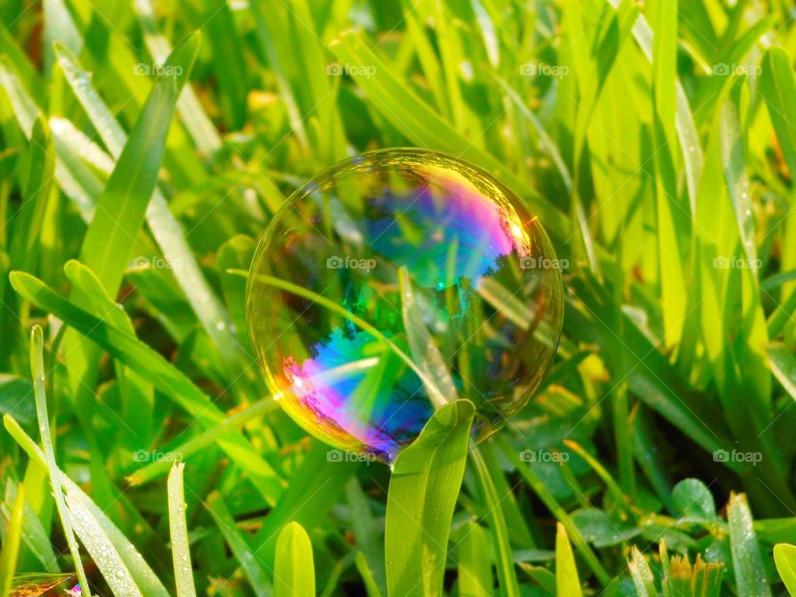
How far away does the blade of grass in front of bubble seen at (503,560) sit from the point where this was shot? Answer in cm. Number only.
19.9
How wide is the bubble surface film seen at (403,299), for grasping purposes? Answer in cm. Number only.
4.6
